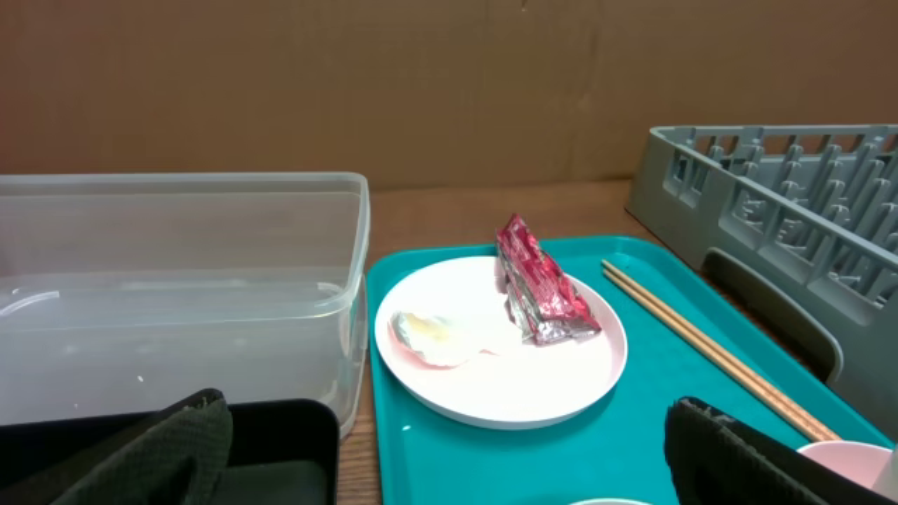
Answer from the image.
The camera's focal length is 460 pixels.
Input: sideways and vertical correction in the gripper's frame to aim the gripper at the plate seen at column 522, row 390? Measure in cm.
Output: Right by 5.0 centimeters, down by 14.8 centimeters.
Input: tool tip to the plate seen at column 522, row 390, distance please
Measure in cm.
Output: 22.8 centimeters.
